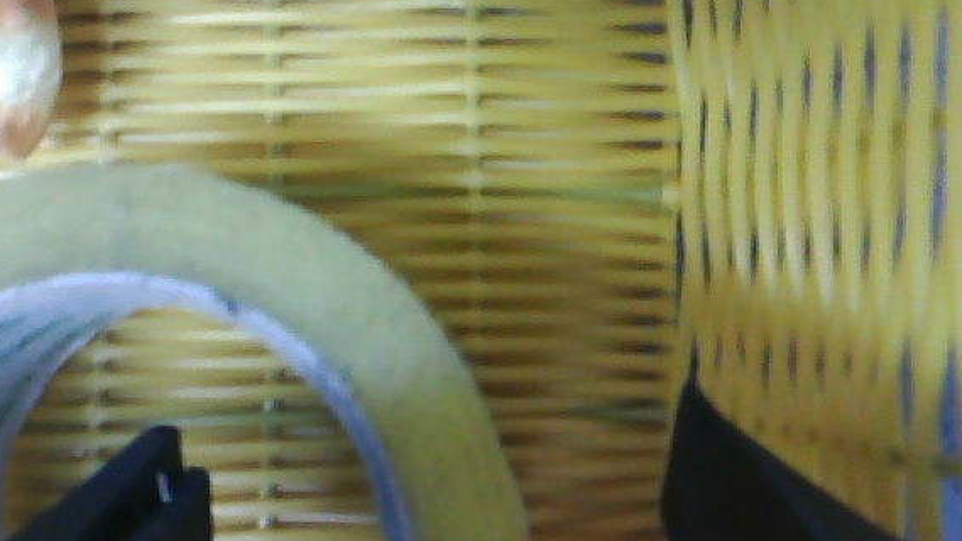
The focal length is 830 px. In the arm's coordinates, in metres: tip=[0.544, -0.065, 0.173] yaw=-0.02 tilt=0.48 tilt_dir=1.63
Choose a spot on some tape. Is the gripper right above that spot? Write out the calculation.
Tape: pixel (2, 279)
Going straight down, the gripper lands at: (437, 481)
Gap right in the picture ≈ -0.057 m
Gap up in the picture ≈ 0.029 m
Picture right, in the arm's axes = (cos(yaw), sin(yaw)) = (cos(-0.02), sin(-0.02)) = (1.000, -0.020)
Picture up, in the arm's axes = (-sin(yaw), cos(yaw)) = (0.020, 1.000)
Move = gap right × picture right + gap up × picture up = -0.057 × (1.000, -0.020) + 0.029 × (0.020, 1.000) = (-0.056, 0.030) m
Goal = tip + move = (0.544, -0.065) + (-0.056, 0.030) = (0.488, -0.035) m
Length of the move = √((-0.056)² + 0.030²) = 0.064 m
Lined up (within 0.02 m)? 0.064 ≥ 0.02, so no
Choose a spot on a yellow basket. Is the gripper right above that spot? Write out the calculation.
Yellow basket: pixel (359, 43)
Going straight down, the gripper lands at: (437, 481)
Gap right in the picture ≈ -0.015 m
Gap up in the picture ≈ 0.080 m
Picture right, in the arm's axes = (cos(yaw), sin(yaw)) = (cos(-0.02), sin(-0.02)) = (1.000, -0.020)
Picture up, in the arm's axes = (-sin(yaw), cos(yaw)) = (0.020, 1.000)
Move = gap right × picture right + gap up × picture up = -0.015 × (1.000, -0.020) + 0.080 × (0.020, 1.000) = (-0.013, 0.080) m
Goal = tip + move = (0.544, -0.065) + (-0.013, 0.080) = (0.531, 0.015) m
Length of the move = √((-0.013)² + 0.080²) = 0.081 m
Lined up (within 0.02 m)? 0.081 ≥ 0.02, so no
